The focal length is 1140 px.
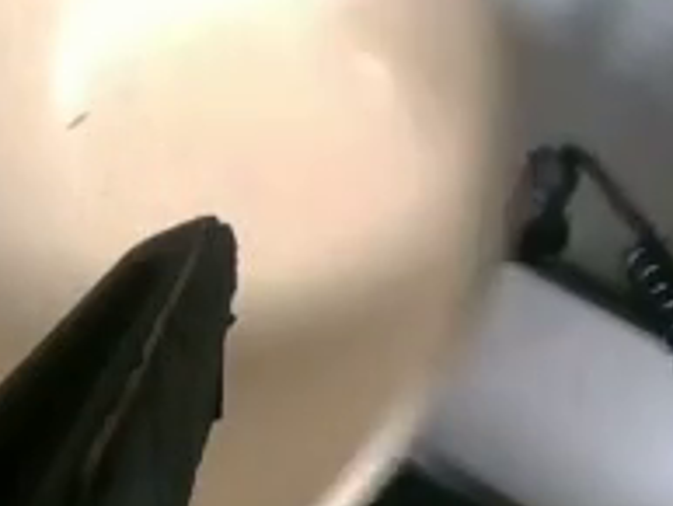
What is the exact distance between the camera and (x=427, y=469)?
512mm

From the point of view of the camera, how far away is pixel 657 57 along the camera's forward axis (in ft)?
2.199

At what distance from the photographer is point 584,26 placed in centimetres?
69.5

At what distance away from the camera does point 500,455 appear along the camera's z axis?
0.490 m

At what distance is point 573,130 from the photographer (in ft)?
2.310

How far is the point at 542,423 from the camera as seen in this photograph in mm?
478
